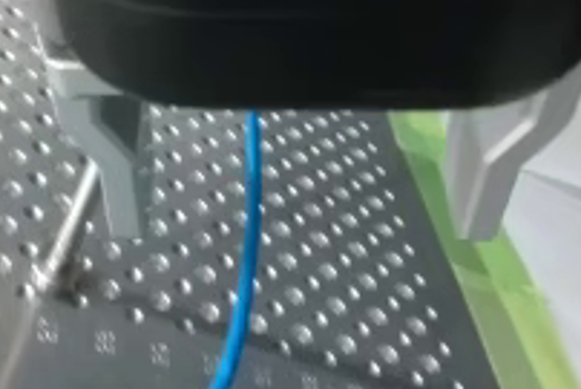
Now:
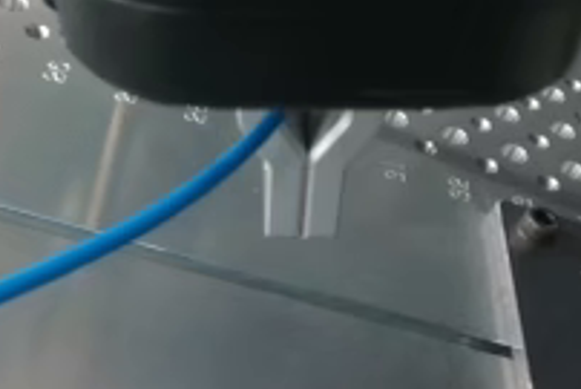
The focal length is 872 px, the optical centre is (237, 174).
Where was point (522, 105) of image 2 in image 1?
[346, 297]
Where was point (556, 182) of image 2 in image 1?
[377, 367]
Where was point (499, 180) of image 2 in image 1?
[336, 371]
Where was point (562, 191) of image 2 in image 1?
[382, 374]
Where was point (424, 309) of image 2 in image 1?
out of view
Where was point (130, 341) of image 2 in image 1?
out of view
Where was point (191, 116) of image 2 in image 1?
[101, 347]
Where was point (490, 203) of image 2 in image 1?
out of view
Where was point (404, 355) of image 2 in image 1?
out of view
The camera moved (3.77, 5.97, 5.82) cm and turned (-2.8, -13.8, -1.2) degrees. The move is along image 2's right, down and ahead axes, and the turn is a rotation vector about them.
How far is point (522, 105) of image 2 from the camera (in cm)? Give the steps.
Match in image 1: (346, 297)
Lens distortion: small
Without the rotation = (346, 297) rotated by (2.8, 13.8, 1.2) degrees = (567, 264)
Disparity in y = 264 - 105 = 159 px
Pixels from centre = 264 - 174 = 90 px
Depth = (focal length · move down - pixels from centre · move ahead) / disparity = (872 · 5.97 - 90 · 5.82) / 159 = (5205.84 - 523.8) / 159 = 4682.04 / 159 = 29.4 cm
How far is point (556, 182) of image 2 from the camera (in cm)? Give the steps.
Match in image 1: (377, 367)
Lens distortion: small
Without the rotation = (377, 367) rotated by (2.8, 13.8, 1.2) degrees = (599, 340)
Disparity in y = 340 - 182 = 158 px
Pixels from centre = 340 - 174 = 166 px
Depth = (focal length · move down - pixels from centre · move ahead) / disparity = (872 · 5.97 - 166 · 5.82) / 158 = (5205.84 - 966.12) / 158 = 4239.72 / 158 = 26.8 cm
